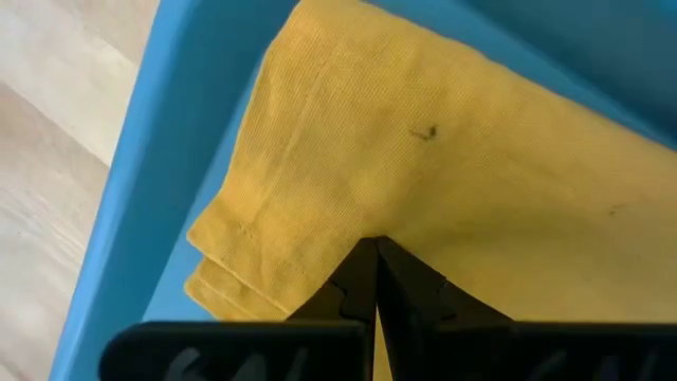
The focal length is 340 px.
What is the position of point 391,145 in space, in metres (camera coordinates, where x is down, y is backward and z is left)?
(-0.012, -0.090, -0.014)

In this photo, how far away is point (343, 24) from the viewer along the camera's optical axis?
0.083 metres

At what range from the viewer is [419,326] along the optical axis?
63 mm

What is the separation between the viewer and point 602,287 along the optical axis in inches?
3.55

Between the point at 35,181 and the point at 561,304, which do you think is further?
the point at 35,181

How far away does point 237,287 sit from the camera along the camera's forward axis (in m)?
0.115

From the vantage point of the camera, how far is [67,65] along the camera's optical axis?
0.119 metres

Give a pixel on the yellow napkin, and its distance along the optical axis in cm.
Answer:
(424,168), 9.0 cm

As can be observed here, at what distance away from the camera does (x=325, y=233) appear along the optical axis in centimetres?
10.3

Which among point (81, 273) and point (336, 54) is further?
point (81, 273)

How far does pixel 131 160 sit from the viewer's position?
107mm

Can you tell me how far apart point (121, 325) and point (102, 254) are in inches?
1.77

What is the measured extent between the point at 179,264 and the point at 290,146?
0.075m

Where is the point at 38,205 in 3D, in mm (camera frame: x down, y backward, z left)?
(6, -150, 133)

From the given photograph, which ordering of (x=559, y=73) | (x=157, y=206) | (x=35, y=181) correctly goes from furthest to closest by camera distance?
(x=35, y=181), (x=157, y=206), (x=559, y=73)

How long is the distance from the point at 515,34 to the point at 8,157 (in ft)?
0.635

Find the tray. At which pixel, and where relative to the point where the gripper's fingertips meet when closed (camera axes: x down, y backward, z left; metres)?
(181, 138), offset (-0.035, 0.001, 0.061)

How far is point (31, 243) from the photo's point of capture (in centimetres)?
16.1
